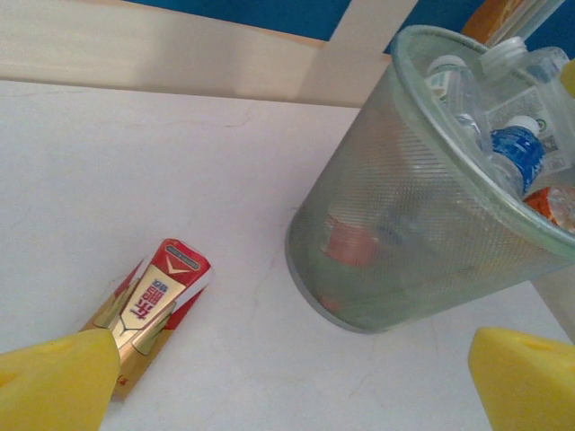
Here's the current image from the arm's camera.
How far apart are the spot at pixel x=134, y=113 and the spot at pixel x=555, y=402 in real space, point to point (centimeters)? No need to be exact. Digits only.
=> 54
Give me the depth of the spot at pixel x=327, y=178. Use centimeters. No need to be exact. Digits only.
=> 39
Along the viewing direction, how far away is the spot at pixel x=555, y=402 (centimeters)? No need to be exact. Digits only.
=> 7
